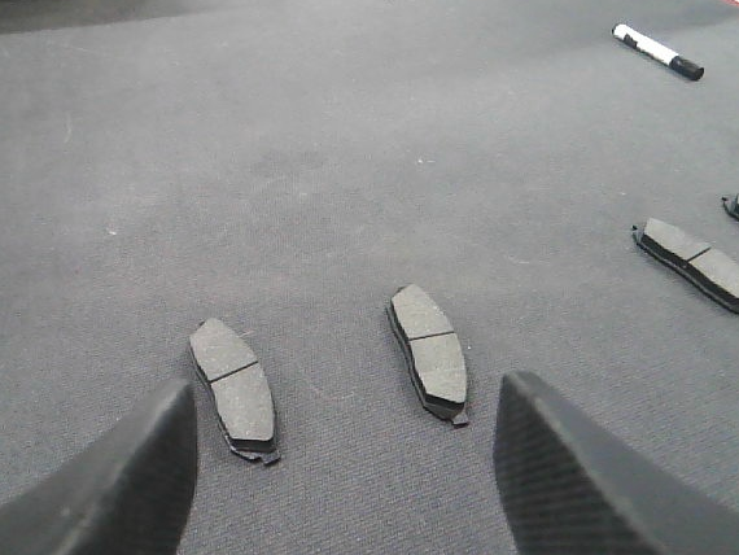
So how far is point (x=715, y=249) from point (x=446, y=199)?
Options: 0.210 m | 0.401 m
0.210 m

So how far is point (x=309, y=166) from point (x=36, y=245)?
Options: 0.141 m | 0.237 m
0.237 m

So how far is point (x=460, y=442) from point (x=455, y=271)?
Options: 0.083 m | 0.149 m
0.149 m

